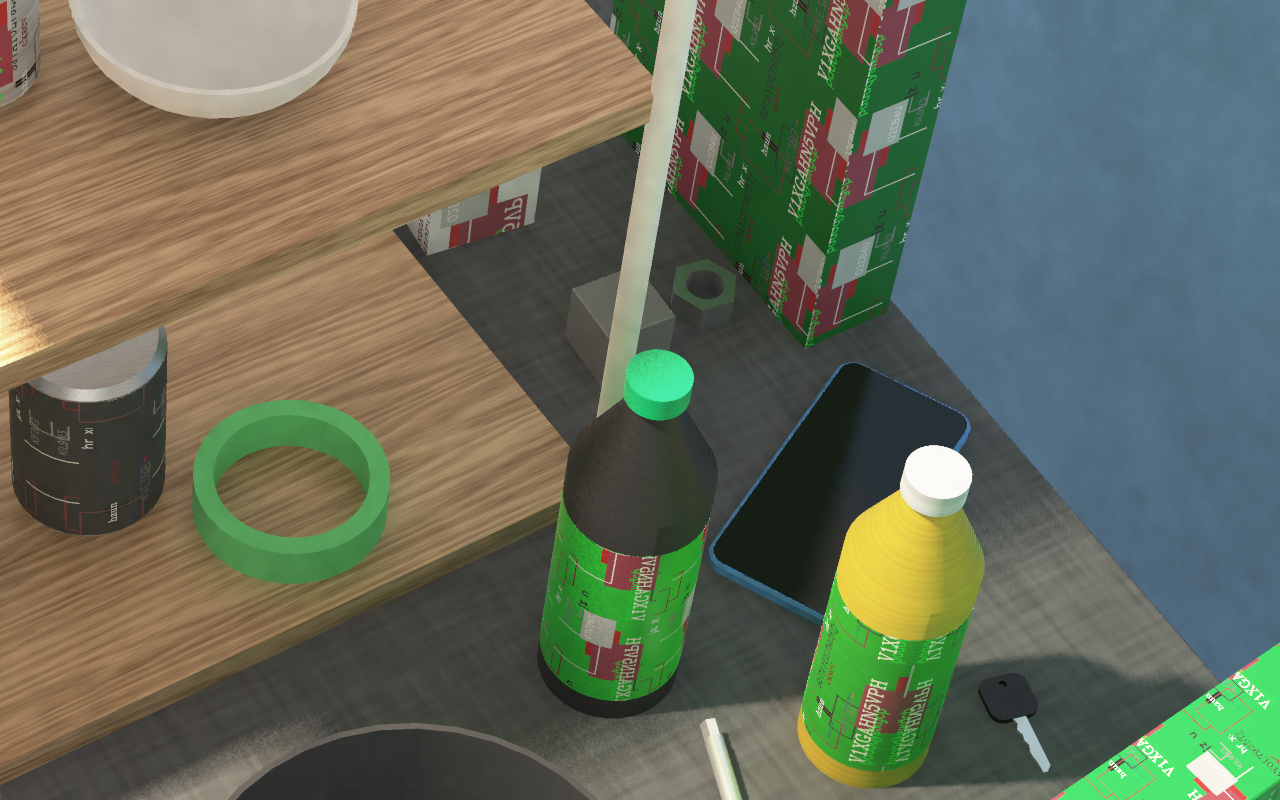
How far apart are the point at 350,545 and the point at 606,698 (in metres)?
0.144

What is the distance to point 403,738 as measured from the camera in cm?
152.8

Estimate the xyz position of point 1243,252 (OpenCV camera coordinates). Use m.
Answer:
(0.345, -0.084, 1.997)

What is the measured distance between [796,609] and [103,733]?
345mm

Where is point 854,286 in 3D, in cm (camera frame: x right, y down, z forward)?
(11.2, -5.9, 182.7)

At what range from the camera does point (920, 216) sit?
2284mm

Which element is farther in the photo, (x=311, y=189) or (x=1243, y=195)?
(x=1243, y=195)

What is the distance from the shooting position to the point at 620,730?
1.675m

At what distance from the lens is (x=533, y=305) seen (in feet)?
6.043

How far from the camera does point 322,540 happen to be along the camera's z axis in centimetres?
167.6

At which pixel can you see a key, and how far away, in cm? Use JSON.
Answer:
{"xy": [1014, 709], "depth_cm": 170.6}

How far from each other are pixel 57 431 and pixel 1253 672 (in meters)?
0.559

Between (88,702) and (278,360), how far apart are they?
0.230 metres

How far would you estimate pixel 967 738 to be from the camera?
5.562 feet

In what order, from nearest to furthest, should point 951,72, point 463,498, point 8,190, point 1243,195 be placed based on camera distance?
point 8,190
point 463,498
point 1243,195
point 951,72

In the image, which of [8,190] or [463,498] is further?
[463,498]

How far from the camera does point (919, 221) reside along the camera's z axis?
2288 millimetres

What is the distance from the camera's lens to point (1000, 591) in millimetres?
1755
